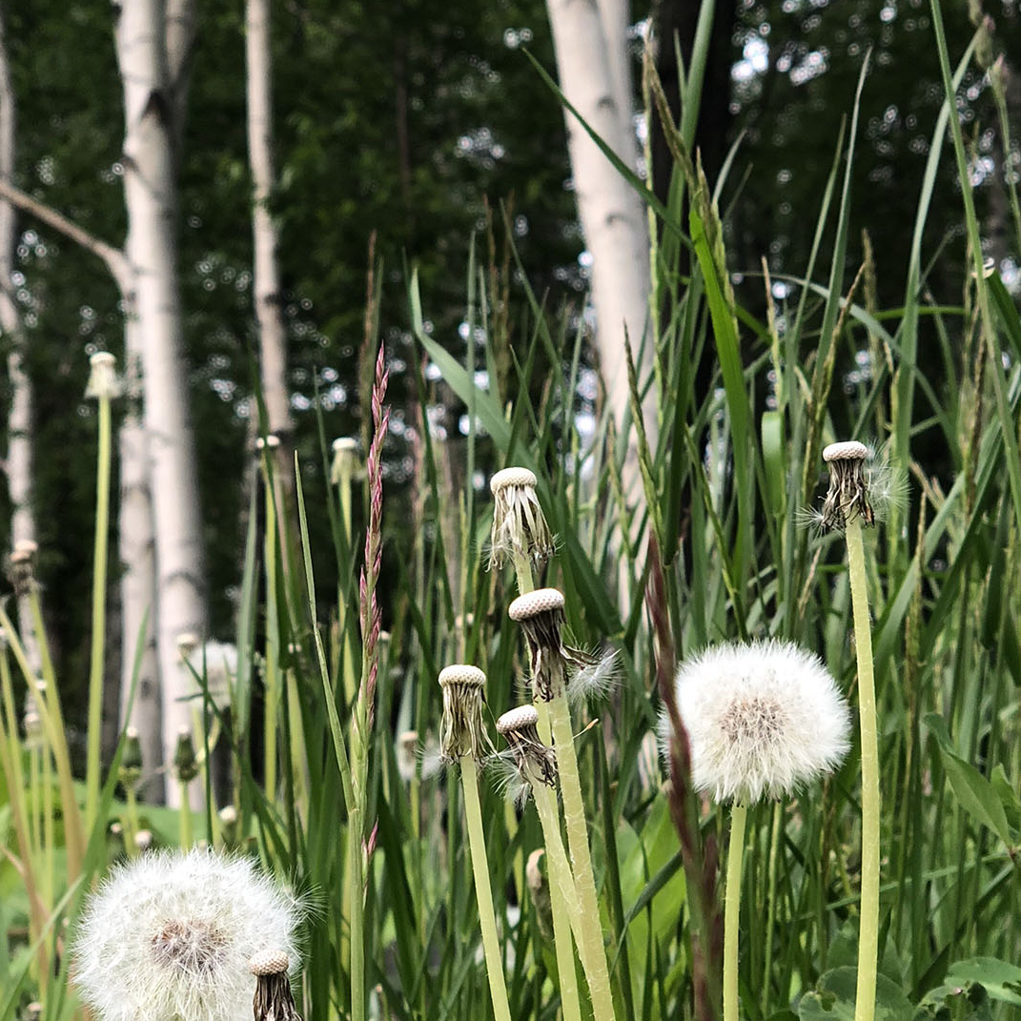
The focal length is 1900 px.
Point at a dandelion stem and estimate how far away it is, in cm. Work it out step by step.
Pixel: (96, 618)
Endpoints: (89, 833), (104, 391)
Apparent size = √((104 - 89)² + (833 - 391)²) = 442 px
True size ≈ 15.0 cm
Depth = focal length · true size / apparent size = 1900 · 15.0 / 442 = 64.5 cm
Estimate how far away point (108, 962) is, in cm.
54.3
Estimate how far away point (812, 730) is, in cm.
54.1
